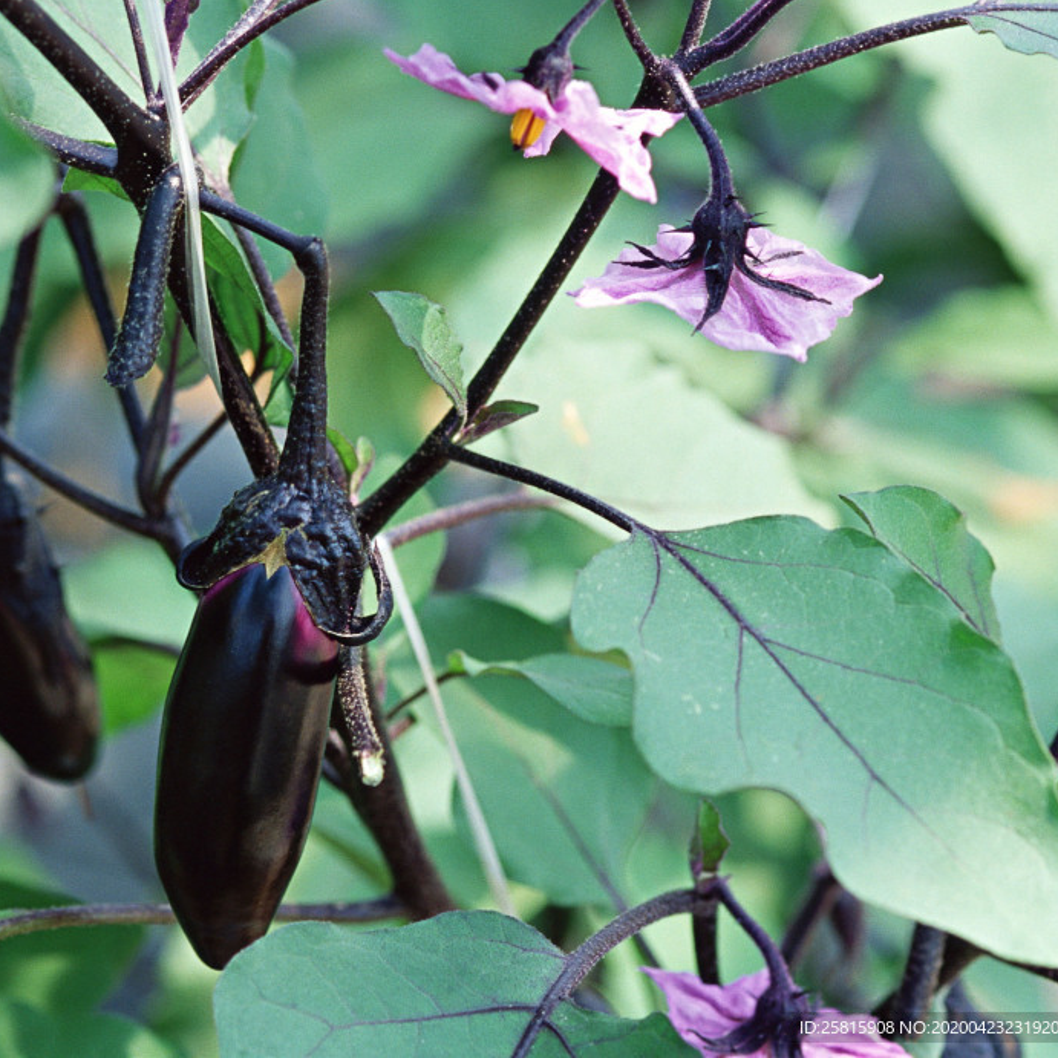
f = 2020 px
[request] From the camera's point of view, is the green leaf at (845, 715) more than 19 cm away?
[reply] Yes.
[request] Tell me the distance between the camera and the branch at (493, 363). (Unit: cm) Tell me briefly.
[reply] 36.6 cm.
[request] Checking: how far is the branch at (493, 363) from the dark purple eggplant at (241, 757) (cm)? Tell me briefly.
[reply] My estimate is 8.5 cm.
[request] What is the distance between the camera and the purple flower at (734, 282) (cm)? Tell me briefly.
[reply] It's roughly 35.4 cm from the lens.
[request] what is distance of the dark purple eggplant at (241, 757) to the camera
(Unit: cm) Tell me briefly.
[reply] Looks like 34.3 cm.
